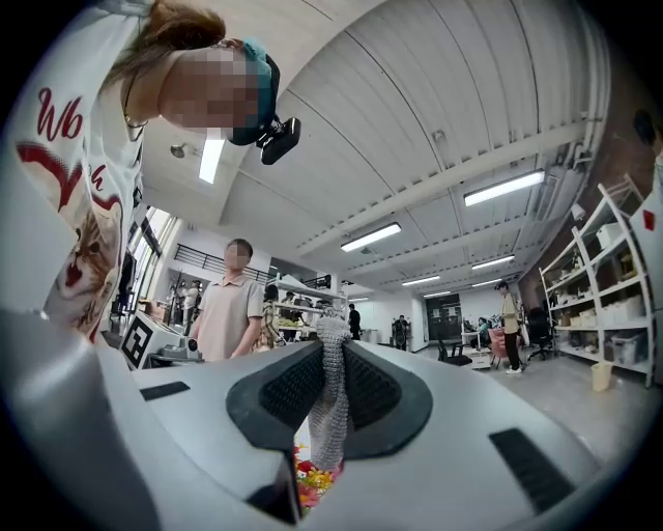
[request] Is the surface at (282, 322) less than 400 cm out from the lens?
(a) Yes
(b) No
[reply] (a) Yes
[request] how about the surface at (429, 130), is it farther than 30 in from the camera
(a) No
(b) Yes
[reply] (b) Yes
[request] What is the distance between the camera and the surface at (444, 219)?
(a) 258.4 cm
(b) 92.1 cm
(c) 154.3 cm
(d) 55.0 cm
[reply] (a) 258.4 cm
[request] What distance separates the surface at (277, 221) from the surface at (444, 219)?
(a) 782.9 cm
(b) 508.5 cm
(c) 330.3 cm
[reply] (c) 330.3 cm
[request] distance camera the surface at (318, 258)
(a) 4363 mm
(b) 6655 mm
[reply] (a) 4363 mm
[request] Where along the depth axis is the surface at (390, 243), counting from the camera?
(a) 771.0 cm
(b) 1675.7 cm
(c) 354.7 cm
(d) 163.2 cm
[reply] (c) 354.7 cm
